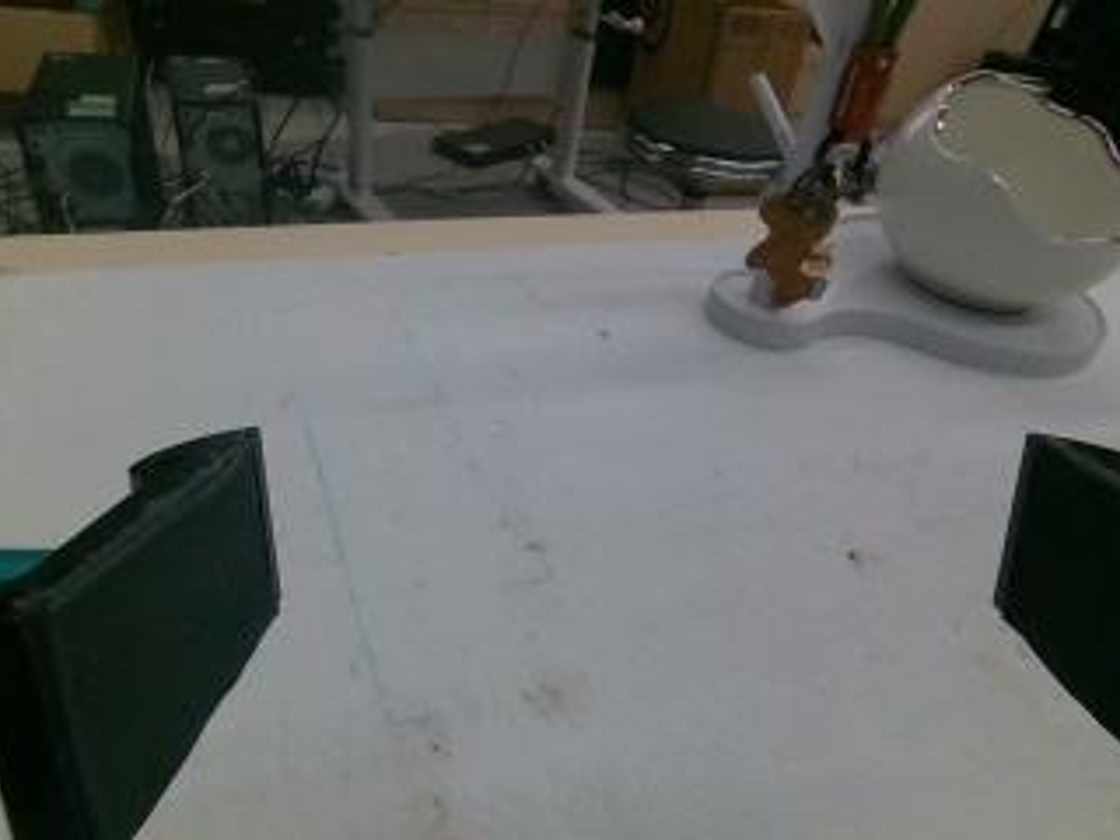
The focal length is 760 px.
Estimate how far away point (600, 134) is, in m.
2.586
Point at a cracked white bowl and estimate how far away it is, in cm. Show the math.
Position in the image: (999, 236)
Opposite edges: (919, 114), (1090, 285)
Apparent span = sqrt((1090 - 919)^2 + (285 - 114)^2) = 242 px
Actual span: about 12.3 cm
Depth = focal length * actual span / apparent span = 760 * 12.3 / 242 = 38.6 cm
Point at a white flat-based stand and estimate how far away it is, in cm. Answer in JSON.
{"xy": [1037, 341], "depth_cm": 39.8}
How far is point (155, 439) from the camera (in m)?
0.267
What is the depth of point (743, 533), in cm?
27.2
